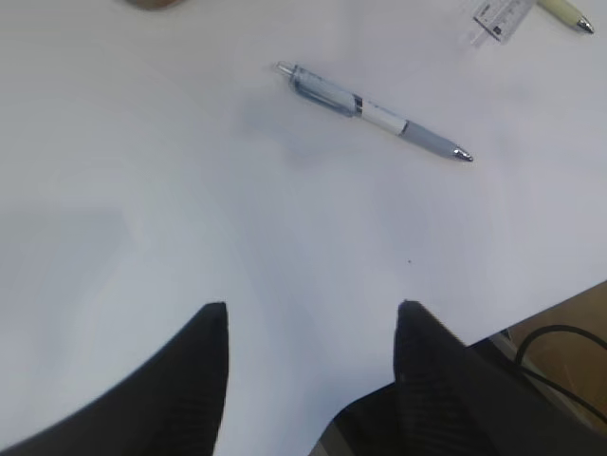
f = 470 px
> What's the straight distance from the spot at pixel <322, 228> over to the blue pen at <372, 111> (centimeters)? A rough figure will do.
About 9 cm.
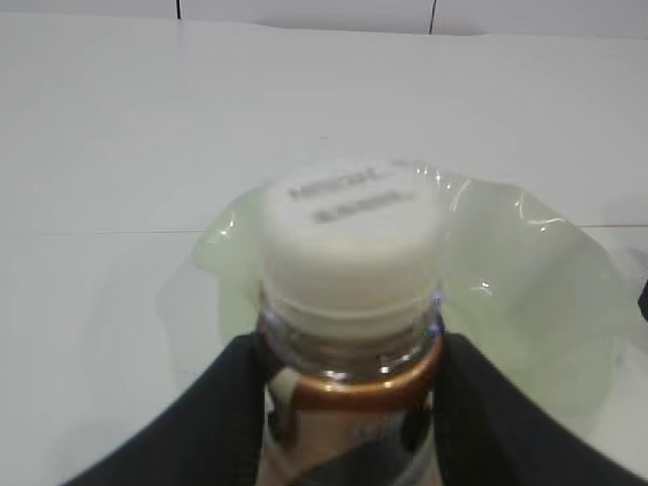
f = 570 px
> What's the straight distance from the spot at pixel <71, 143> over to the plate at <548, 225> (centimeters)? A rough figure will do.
About 39 cm.
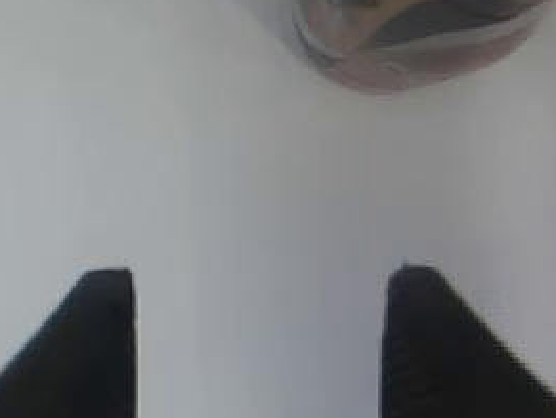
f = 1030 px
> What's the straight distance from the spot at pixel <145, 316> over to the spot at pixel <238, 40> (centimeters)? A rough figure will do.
About 9 cm.
